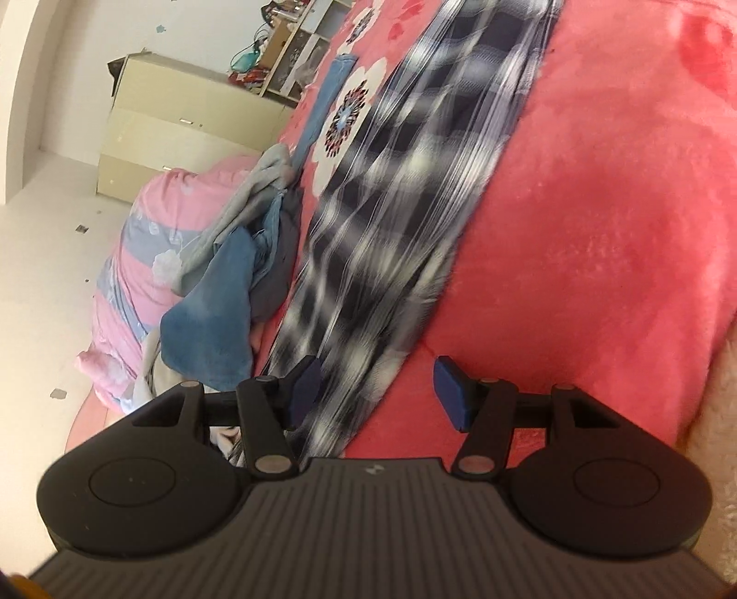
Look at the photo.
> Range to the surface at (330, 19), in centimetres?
166.3 centimetres
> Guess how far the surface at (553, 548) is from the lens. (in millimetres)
35 millimetres
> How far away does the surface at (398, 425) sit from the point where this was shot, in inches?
6.9 inches
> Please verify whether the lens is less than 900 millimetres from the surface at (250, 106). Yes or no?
No
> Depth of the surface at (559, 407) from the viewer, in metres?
0.073 metres
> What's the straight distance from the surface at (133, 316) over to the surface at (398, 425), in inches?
41.0 inches
